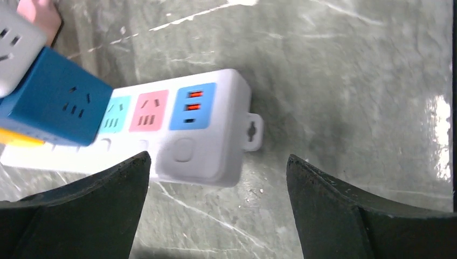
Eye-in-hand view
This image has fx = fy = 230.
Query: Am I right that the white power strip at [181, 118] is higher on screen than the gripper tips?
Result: yes
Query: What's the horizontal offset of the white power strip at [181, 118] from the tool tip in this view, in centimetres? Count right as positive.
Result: -2.6
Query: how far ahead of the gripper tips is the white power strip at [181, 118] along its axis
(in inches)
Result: 1.1
